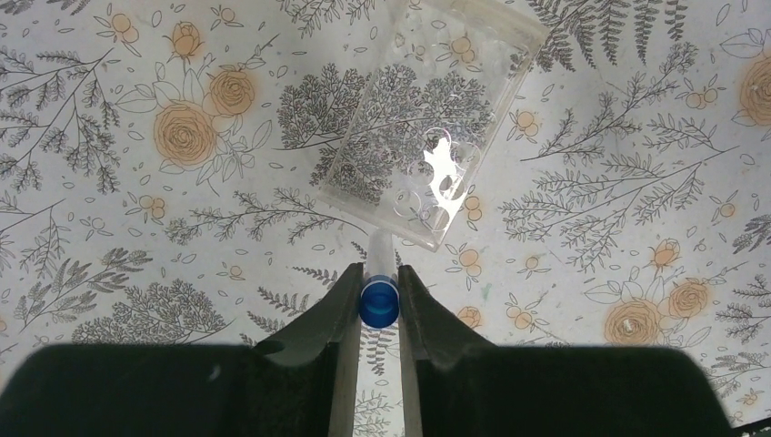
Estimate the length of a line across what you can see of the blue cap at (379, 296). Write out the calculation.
Real size ≈ 1.6 cm
Edge pixels: (379, 278), (379, 328)
Size in pixels = 328 − 278 = 50 px
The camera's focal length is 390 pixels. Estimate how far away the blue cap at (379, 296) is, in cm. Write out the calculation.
Distance from the camera = focal length × real size ÷ size in pixels = 390 × 1.6 ÷ 50 = 12.5 cm
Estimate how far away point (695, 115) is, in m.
0.243
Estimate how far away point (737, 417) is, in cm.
28.8
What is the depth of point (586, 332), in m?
0.274
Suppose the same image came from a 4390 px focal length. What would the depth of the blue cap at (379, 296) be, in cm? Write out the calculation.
Distance from the camera = focal length × real size ÷ size in pixels = 4390 × 1.6 ÷ 50 = 140.5 cm
